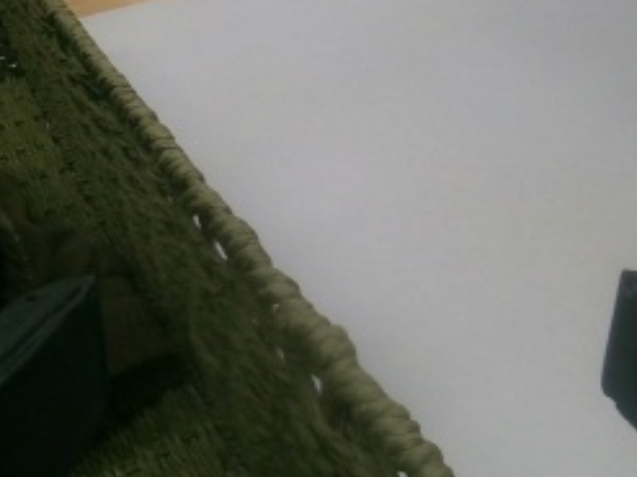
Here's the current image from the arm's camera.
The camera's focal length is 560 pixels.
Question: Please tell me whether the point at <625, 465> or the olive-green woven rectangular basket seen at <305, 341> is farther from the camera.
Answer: the point at <625, 465>

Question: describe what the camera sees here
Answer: A green woven basket with a rope-like rim sits beside a plain white surface, with dark gripper fingers at the left and right edges.

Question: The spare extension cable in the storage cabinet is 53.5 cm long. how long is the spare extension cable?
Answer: The spare extension cable is 53.5 cm long.

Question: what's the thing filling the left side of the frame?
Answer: a green woven basket

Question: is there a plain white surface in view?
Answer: yes, there is

